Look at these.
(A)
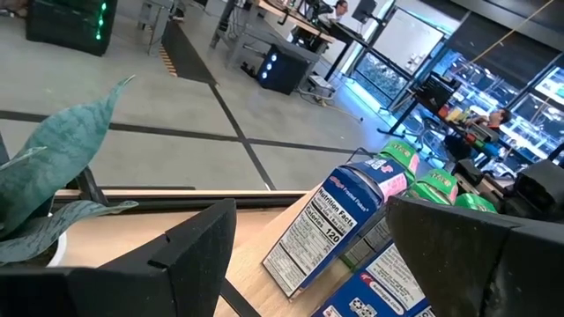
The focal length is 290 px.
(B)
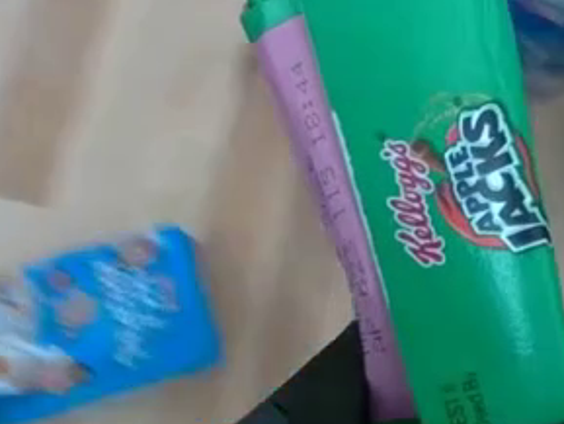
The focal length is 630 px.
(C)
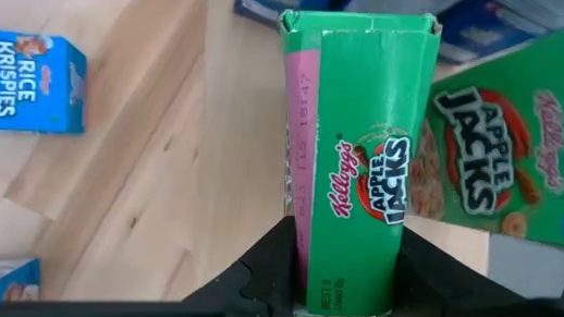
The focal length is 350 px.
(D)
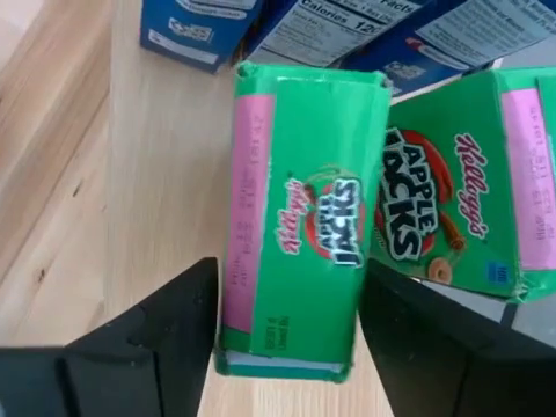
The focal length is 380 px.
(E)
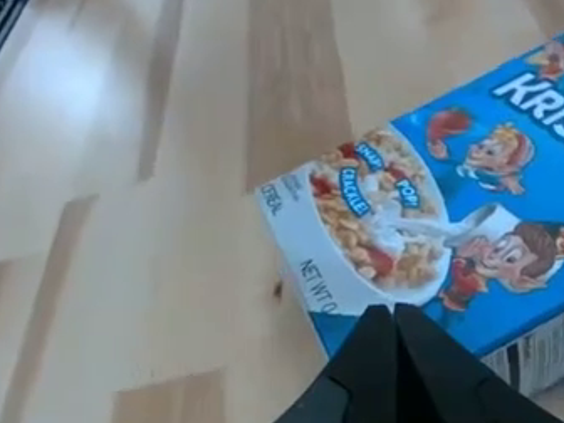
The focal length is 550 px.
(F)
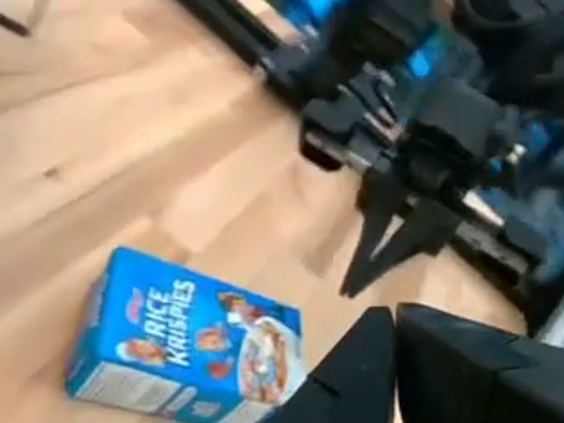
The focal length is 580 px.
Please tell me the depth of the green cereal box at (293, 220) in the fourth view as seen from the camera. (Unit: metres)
It's about 0.09 m away.
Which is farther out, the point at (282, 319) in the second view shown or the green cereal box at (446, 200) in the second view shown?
Looks like the point at (282, 319) in the second view shown.
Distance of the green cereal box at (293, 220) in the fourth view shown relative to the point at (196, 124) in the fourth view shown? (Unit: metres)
I'd say 0.13 m.
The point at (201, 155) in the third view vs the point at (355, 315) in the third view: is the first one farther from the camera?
yes
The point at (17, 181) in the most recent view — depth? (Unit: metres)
It's about 0.42 m away.
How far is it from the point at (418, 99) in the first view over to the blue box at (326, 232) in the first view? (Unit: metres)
Approximately 3.17 m.
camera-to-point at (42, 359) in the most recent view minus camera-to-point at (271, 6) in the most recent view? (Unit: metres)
Roughly -0.53 m.
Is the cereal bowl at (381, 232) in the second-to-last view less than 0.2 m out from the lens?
yes
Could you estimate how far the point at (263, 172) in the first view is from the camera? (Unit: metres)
Approximately 1.75 m.
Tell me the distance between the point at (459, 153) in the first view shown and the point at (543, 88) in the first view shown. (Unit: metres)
My estimate is 0.99 m.
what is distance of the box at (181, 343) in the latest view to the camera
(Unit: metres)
That's 0.34 m.
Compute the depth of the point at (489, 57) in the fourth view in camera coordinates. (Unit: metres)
I'd say 0.16 m.
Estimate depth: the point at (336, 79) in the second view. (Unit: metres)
The depth is 0.08 m.
